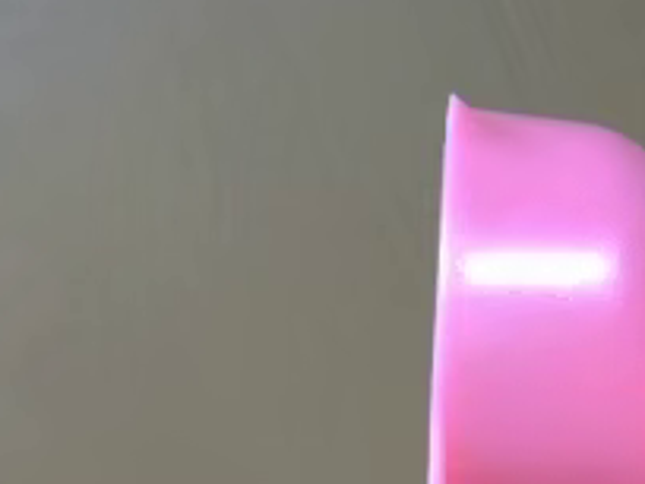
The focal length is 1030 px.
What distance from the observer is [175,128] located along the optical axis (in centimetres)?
51.5

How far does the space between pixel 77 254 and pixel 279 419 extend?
143mm

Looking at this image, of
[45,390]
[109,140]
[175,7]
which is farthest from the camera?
[45,390]

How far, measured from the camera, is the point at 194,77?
497 millimetres

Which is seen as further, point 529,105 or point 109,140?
point 109,140

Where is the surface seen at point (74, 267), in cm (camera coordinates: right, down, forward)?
(-13.4, 1.6, 59.2)

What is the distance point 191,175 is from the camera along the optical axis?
1.718 feet

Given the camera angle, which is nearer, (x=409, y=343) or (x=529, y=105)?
(x=529, y=105)

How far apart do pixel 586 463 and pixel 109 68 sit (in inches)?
17.31

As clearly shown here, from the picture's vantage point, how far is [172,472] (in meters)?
0.635

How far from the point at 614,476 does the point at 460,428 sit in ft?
0.061

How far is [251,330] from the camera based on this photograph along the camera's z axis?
1.806 ft

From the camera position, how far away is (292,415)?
0.566 metres

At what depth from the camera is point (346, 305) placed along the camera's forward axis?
0.513 metres

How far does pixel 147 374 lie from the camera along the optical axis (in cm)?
60.4

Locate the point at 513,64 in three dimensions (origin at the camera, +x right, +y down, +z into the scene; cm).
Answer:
(7.9, -7.1, 41.8)

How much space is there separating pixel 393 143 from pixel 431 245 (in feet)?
0.164

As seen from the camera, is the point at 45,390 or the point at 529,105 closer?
the point at 529,105

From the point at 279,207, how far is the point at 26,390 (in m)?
0.252

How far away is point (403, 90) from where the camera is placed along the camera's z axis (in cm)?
44.7

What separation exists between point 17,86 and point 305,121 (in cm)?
16.5

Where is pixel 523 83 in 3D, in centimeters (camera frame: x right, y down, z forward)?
(8.3, -6.4, 41.9)

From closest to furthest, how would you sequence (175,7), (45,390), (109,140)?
1. (175,7)
2. (109,140)
3. (45,390)
